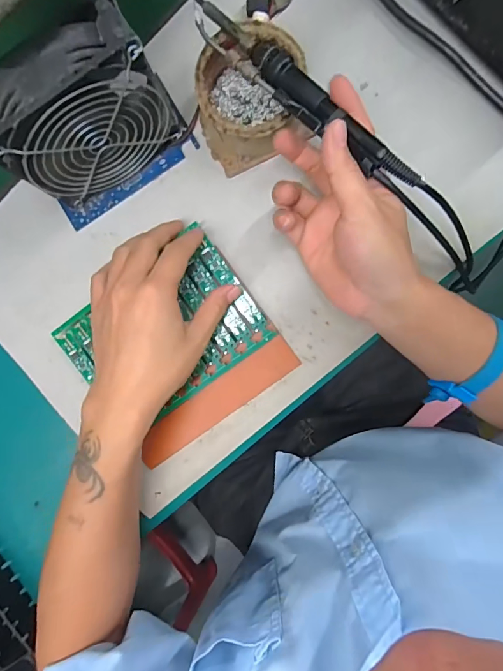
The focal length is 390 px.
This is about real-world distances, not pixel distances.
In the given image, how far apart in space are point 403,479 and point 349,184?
0.26 metres

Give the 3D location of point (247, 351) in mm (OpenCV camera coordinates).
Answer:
(-5, 15, 348)

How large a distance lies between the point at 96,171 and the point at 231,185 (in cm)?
11.3

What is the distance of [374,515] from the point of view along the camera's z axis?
13.25 inches

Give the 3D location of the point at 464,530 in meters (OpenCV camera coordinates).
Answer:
(0.149, 0.137, 0.273)

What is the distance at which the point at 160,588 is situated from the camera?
3.758ft

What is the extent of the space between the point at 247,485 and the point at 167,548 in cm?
61.6

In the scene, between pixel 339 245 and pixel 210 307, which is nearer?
pixel 339 245

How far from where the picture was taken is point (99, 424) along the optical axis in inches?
10.75

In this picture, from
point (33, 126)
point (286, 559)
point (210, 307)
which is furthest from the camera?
point (286, 559)

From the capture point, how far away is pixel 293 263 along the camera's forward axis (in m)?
0.35

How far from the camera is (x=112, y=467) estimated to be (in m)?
0.27

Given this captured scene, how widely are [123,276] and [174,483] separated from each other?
0.20 m

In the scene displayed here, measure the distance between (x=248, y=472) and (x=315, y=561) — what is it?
0.735 feet

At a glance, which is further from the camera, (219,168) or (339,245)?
(219,168)

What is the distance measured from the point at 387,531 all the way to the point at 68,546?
252 millimetres

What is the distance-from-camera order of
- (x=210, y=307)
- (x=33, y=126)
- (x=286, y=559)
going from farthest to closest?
(x=286, y=559), (x=210, y=307), (x=33, y=126)

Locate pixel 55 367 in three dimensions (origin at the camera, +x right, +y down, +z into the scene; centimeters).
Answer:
(-19.3, 3.1, 37.2)

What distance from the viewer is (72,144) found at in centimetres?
27.9

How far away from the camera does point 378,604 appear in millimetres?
249

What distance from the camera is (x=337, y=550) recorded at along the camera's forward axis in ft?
1.08

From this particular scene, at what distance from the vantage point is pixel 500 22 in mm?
302

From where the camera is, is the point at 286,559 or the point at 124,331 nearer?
the point at 124,331
